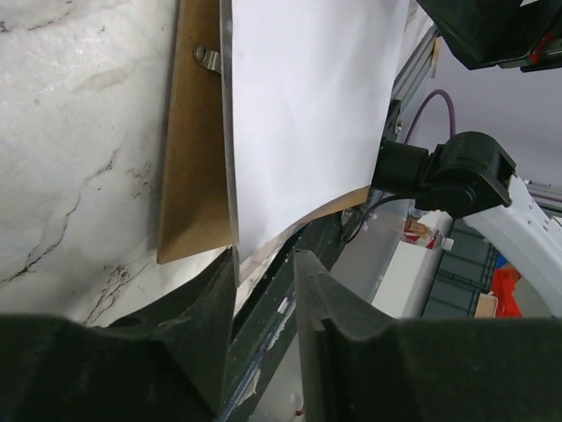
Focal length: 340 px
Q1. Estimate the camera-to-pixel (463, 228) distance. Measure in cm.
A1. approx. 254.1 centimetres

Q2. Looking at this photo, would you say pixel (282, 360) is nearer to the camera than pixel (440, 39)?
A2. yes

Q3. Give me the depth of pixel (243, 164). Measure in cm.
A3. approx. 17.1 centimetres

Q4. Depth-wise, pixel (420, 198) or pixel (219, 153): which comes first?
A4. pixel (219, 153)

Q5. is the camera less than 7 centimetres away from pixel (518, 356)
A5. yes

